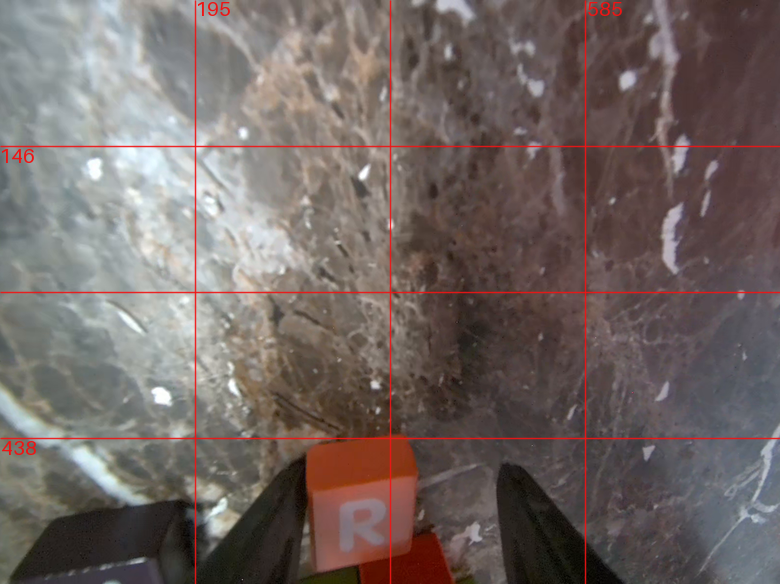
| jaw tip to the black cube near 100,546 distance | 7.4 centimetres |
